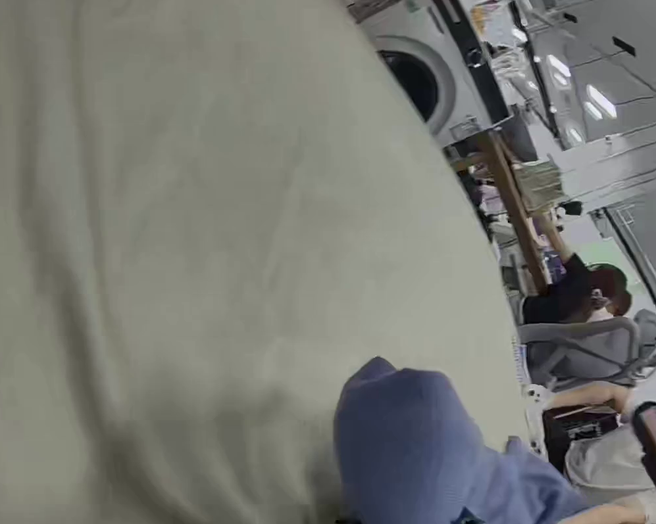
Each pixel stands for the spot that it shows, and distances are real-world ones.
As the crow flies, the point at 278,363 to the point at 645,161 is 760.6 centimetres.
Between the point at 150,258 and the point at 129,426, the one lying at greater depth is the point at 150,258.
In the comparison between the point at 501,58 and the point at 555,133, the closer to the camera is the point at 501,58.
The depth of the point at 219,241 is 15.9 centimetres.
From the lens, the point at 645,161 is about 496.9 centimetres away.
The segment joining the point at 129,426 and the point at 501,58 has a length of 156.9 centimetres.
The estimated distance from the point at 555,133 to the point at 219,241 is 918.3 centimetres.
